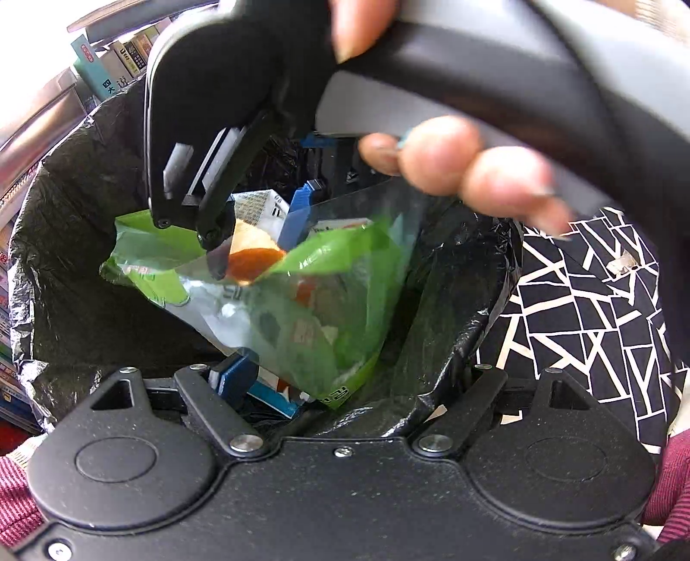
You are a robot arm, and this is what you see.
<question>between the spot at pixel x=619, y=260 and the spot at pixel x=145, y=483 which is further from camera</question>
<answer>the spot at pixel x=619, y=260</answer>
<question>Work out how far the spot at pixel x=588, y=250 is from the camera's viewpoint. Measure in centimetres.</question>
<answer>about 37.4 centimeters</answer>
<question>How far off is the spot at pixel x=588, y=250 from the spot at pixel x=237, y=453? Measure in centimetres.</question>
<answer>about 50.4 centimeters</answer>
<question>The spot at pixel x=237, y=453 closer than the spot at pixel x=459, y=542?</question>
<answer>no</answer>
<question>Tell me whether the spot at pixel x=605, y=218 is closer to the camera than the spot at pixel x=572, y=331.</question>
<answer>no</answer>
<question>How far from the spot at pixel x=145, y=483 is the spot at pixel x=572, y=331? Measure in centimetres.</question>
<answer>about 41.5 centimeters</answer>
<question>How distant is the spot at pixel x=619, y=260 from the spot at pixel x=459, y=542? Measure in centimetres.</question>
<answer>about 52.5 centimeters</answer>
